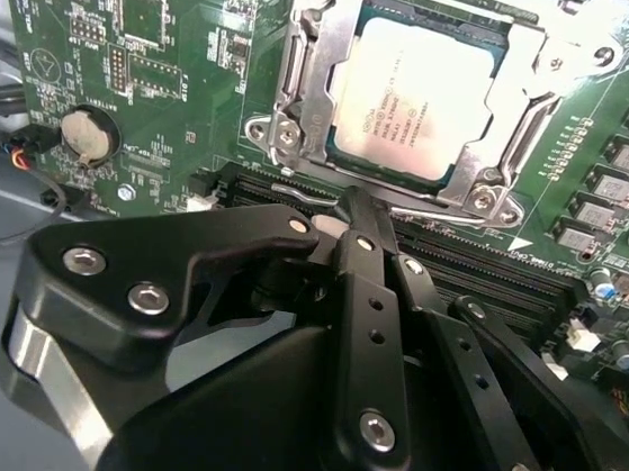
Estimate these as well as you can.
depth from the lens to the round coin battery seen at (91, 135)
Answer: 17.6cm or so.
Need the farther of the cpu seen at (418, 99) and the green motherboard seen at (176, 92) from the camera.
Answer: Farther: the green motherboard
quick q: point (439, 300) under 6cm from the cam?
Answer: no
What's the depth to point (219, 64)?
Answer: Looks like 15.4cm.
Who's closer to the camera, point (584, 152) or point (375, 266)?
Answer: It looks like point (375, 266) is nearer.
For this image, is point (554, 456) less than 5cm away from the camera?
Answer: no
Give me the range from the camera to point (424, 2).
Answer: It's 12.3cm away.
